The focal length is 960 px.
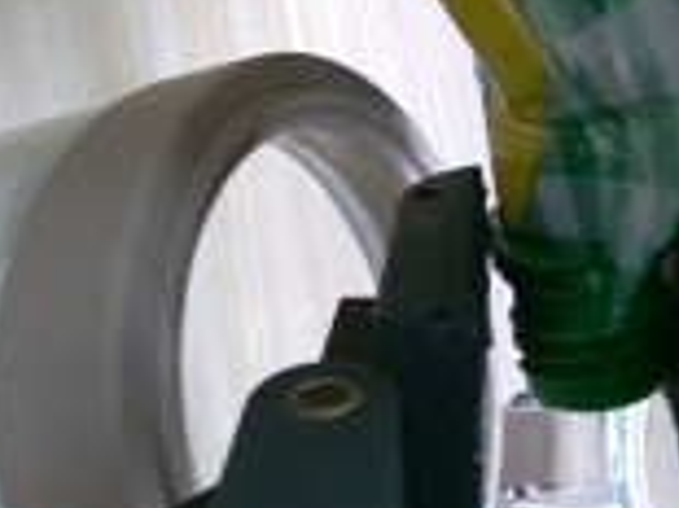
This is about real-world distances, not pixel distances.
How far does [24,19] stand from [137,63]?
31mm

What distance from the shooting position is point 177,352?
9.7 cm

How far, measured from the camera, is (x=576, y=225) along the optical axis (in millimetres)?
84

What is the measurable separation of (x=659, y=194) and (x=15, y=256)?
0.210 feet

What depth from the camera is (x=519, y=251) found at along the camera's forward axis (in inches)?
3.50

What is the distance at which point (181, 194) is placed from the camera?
0.100 m

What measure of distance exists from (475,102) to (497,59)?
0.314 meters

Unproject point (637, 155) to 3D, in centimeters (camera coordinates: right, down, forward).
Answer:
(2.6, -0.9, 8.0)

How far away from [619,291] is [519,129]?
0.062 feet

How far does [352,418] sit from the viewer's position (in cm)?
7.0

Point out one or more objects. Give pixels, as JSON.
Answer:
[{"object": "clear jar", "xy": [111, 321]}]

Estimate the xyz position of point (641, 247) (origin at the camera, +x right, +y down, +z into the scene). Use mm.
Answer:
(28, -1, 85)

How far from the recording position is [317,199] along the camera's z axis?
28.2 centimetres

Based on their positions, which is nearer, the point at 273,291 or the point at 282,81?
the point at 282,81

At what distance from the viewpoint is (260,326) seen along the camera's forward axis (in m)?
0.254

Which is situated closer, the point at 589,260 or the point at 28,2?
the point at 589,260

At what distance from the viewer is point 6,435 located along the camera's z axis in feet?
0.307

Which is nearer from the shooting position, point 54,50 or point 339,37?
point 54,50
